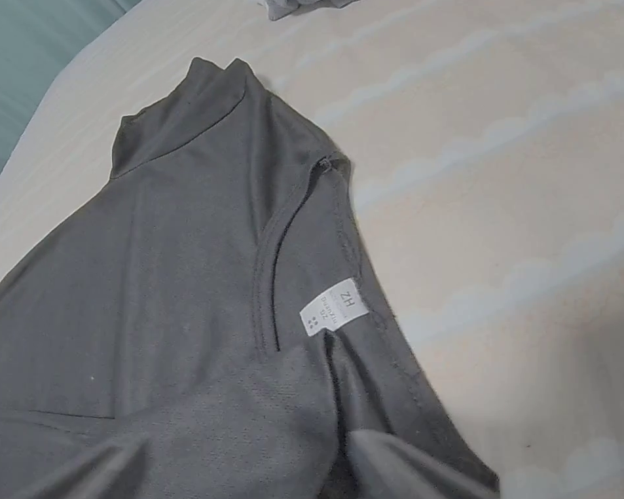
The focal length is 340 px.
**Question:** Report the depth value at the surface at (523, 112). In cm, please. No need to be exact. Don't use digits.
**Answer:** seventeen centimetres

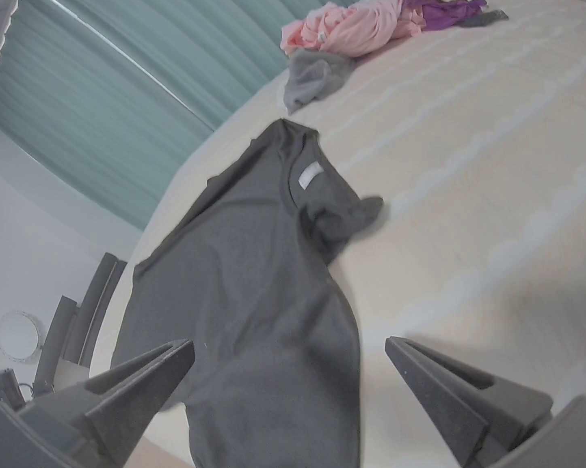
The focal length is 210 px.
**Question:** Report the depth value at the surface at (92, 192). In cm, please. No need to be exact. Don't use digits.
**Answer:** one hundred seventy-five centimetres

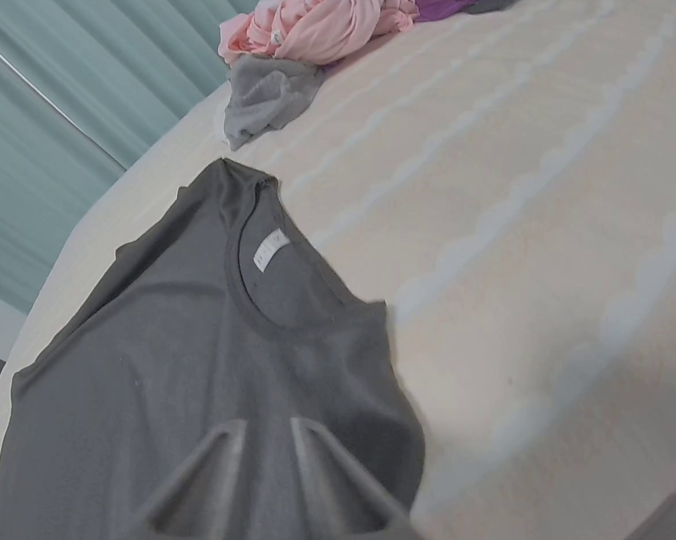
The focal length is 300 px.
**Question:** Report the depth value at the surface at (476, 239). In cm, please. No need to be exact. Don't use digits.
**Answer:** fifteen centimetres

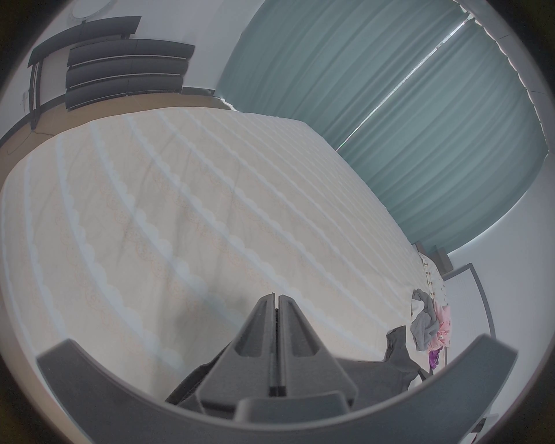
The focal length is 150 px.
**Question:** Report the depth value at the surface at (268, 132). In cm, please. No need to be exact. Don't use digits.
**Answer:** forty-nine centimetres

